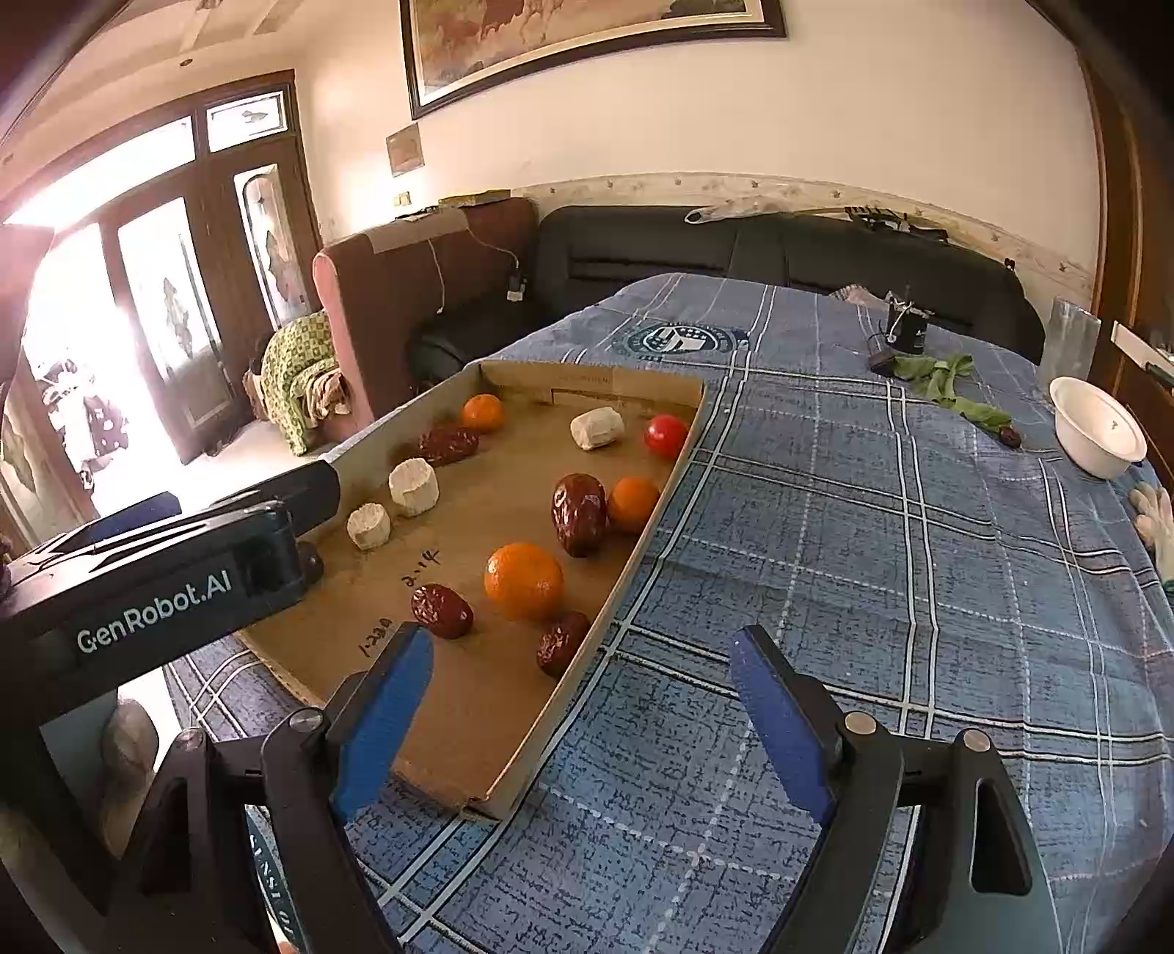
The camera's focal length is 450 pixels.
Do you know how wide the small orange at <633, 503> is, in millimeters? 24 millimeters
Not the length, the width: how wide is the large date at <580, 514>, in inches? 1.1 inches
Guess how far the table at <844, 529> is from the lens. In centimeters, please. 23.6 centimeters
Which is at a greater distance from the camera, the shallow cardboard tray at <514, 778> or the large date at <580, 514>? the large date
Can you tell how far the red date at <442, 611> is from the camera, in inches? 7.5 inches
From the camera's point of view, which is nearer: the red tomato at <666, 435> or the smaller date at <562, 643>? the smaller date
